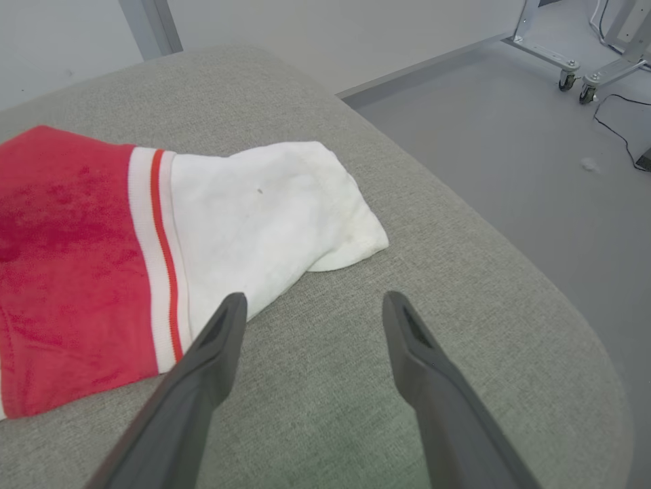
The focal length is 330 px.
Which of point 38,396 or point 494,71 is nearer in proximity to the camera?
point 38,396

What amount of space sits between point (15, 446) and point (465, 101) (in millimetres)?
1080

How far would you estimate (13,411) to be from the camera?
0.136m

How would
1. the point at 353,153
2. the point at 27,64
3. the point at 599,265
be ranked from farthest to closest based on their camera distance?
the point at 599,265 → the point at 27,64 → the point at 353,153

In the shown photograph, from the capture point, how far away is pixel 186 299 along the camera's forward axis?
152mm

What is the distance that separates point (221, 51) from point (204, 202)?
0.263 metres

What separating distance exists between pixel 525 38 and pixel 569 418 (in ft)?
4.405

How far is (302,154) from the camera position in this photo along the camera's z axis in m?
0.175

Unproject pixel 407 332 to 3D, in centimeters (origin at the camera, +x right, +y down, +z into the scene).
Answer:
(2.1, 2.2, 8.6)

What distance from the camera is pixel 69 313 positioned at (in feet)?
0.479

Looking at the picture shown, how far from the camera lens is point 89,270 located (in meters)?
0.150

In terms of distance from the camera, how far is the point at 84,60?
0.416 meters

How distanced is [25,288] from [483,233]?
245 millimetres

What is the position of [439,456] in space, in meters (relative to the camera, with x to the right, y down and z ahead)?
(0.022, 0.040, 0.064)

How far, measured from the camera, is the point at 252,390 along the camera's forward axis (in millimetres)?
148

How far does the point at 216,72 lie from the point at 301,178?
21.2 centimetres

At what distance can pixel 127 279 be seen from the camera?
152 mm

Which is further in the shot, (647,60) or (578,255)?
(647,60)

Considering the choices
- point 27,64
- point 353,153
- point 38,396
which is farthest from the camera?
point 27,64

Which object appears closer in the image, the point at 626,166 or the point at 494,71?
the point at 626,166

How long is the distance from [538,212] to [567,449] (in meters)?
0.688

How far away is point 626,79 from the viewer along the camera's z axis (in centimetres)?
96.9

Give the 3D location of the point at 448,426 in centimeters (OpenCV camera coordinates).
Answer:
(2.3, 3.5, 6.4)
